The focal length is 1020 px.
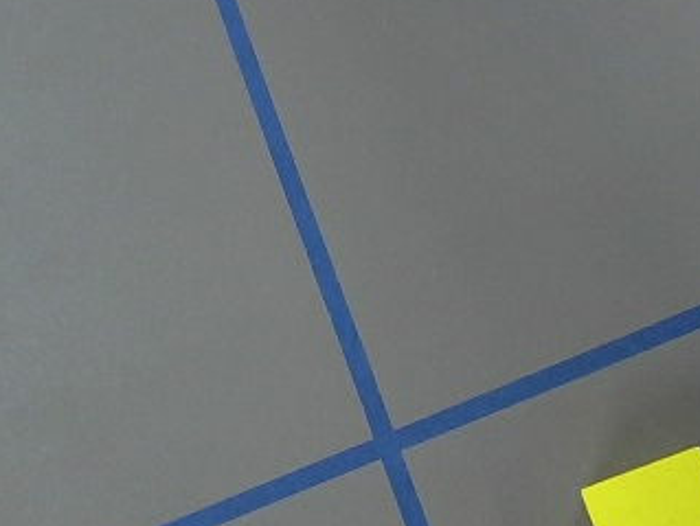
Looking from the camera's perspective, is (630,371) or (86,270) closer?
(630,371)

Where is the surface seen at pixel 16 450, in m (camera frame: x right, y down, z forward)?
(-0.163, 0.092, 0.515)

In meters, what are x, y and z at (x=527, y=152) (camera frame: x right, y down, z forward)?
(0.085, -0.053, 0.484)

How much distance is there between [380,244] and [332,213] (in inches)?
1.16

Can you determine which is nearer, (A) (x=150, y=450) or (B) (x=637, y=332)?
(B) (x=637, y=332)

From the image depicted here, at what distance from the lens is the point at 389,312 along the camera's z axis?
48.3 cm

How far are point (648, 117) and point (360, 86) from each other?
0.466 feet

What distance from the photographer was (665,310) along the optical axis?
17.72 inches

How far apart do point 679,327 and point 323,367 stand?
0.17 m

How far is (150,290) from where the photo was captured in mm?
517

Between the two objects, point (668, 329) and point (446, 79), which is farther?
point (446, 79)

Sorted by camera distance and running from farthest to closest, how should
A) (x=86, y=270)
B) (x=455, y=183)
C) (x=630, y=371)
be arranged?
(x=86, y=270) → (x=455, y=183) → (x=630, y=371)

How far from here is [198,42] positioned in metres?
0.54

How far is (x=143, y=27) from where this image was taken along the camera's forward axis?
1.815 ft

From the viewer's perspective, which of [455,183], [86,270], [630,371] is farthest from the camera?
[86,270]

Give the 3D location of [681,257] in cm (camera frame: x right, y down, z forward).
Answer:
(15.1, -0.3, 45.4)

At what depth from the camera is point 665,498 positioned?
0.38 meters

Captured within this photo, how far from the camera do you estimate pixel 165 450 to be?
495 millimetres

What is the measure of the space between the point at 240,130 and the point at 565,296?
0.607ft

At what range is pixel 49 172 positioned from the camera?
54.7 centimetres

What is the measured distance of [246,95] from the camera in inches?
20.82

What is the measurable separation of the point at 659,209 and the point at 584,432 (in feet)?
0.36

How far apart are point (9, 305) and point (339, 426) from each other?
0.605 feet
